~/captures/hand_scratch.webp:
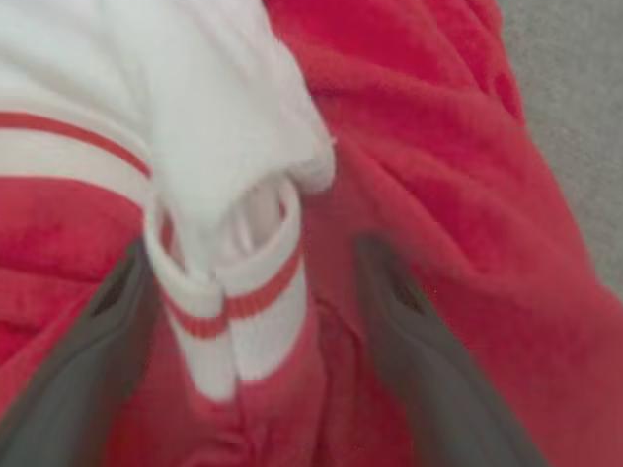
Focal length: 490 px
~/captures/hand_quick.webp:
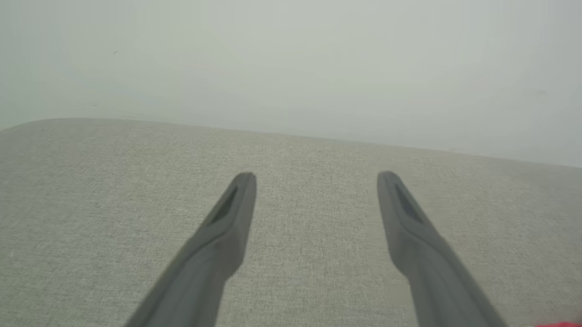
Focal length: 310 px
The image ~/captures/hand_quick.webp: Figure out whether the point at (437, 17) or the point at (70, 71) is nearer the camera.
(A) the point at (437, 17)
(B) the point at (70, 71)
(A) the point at (437, 17)
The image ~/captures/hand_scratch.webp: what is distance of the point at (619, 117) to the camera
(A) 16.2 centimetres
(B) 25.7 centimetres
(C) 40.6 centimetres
(A) 16.2 centimetres
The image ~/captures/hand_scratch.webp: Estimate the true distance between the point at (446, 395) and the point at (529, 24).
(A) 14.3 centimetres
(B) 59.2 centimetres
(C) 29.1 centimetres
(A) 14.3 centimetres
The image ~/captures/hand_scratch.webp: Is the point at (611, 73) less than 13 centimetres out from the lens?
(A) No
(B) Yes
(A) No
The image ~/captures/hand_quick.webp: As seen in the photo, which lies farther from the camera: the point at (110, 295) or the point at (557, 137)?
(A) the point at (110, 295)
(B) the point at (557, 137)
(B) the point at (557, 137)
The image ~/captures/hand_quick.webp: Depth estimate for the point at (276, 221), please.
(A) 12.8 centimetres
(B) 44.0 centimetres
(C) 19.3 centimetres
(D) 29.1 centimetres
(D) 29.1 centimetres
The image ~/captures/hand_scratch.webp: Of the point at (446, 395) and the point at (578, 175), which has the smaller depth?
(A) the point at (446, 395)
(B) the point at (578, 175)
(A) the point at (446, 395)
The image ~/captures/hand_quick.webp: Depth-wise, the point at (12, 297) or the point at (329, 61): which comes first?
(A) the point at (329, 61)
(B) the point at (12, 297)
(B) the point at (12, 297)
